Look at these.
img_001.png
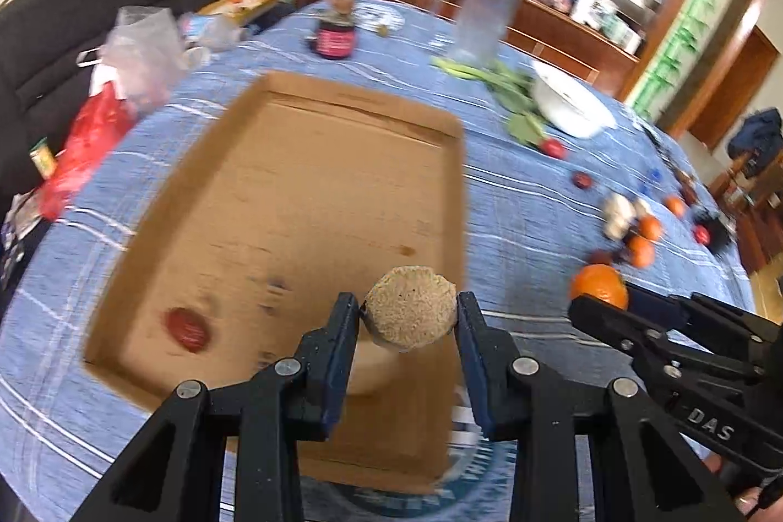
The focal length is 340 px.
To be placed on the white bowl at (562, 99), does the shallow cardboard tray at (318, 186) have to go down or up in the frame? up
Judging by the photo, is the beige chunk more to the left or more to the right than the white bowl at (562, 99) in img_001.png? left
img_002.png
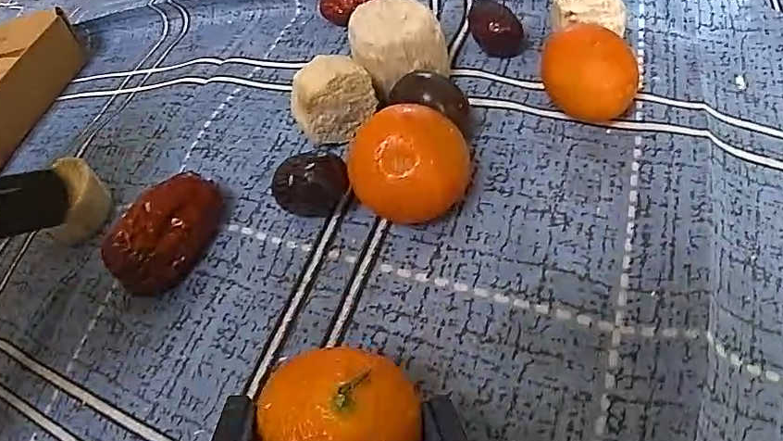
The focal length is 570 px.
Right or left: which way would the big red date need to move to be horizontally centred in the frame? right
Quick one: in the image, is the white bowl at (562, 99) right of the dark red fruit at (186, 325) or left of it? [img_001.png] right
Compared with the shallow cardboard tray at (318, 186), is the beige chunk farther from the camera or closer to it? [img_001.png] closer
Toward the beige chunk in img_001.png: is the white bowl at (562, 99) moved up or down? down
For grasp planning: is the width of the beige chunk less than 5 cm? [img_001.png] yes
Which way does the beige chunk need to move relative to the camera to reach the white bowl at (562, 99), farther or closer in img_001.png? farther
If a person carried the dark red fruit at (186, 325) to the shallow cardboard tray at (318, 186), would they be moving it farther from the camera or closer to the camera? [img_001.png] farther
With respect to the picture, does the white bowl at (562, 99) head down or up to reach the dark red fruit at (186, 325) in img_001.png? down
